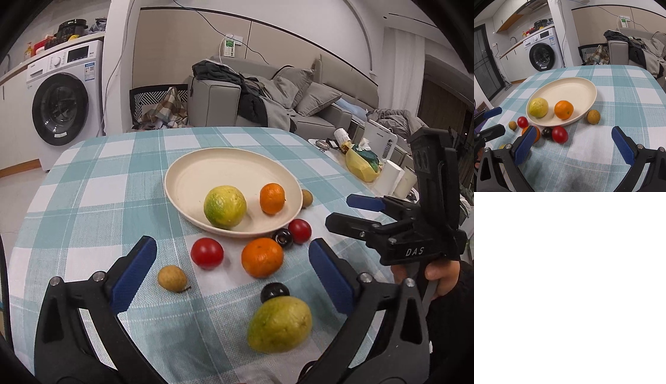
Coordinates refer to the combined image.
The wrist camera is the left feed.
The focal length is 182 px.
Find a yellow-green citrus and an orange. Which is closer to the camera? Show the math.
Yellow-green citrus: at (224, 207), depth ≈ 18.3 cm
Orange: at (272, 199), depth ≈ 22.0 cm
Compare the depths: 18.3 < 22.0
Closer: yellow-green citrus
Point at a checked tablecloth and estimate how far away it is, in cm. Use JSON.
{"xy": [89, 189], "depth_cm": 22.5}
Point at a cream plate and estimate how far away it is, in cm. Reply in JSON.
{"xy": [207, 166], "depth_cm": 31.1}
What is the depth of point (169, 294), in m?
0.139
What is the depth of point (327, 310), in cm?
13.6
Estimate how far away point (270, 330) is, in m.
0.091
